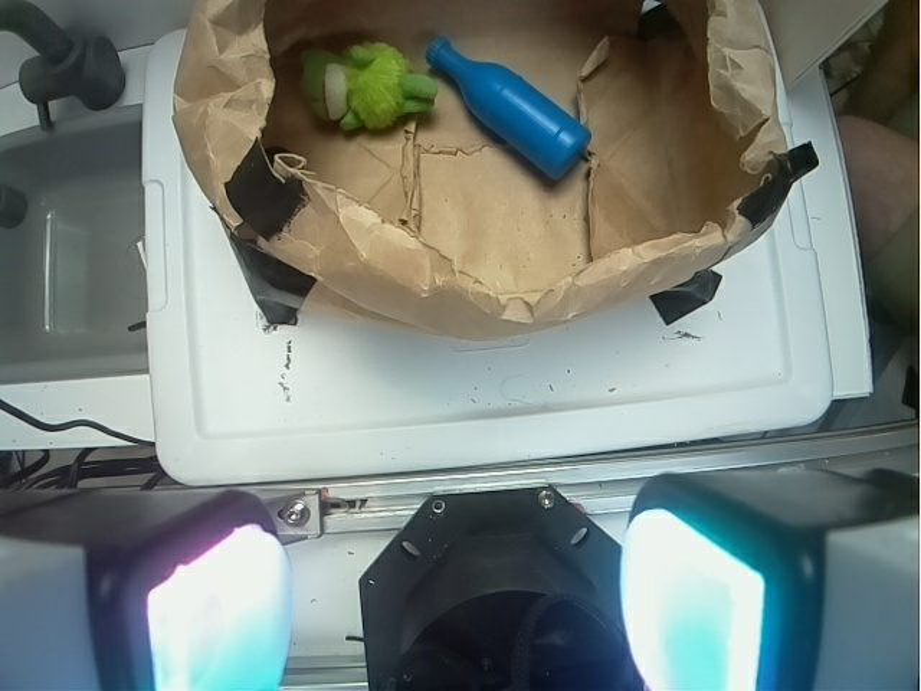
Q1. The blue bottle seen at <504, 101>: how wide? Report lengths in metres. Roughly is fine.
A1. 0.03

